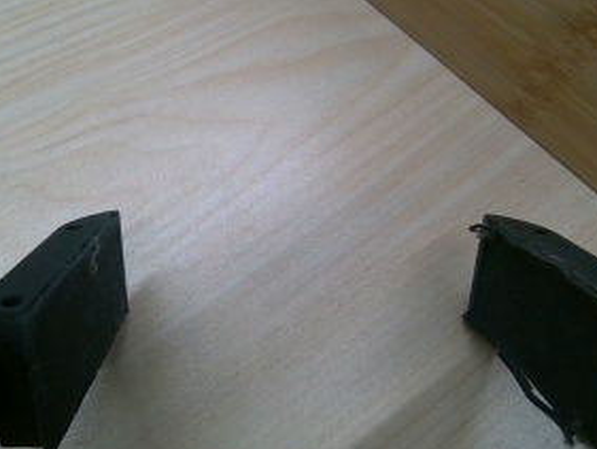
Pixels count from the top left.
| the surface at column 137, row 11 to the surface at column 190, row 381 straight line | 0.118 m. |
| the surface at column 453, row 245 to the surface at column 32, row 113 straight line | 0.118 m. |
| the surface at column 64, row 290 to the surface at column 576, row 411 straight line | 0.078 m. |
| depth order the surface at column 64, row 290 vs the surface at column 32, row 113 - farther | The surface at column 32, row 113. |
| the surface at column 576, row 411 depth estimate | 0.072 m. |
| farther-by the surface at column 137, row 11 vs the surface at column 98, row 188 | 0.031 m. |
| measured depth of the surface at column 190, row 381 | 0.094 m. |
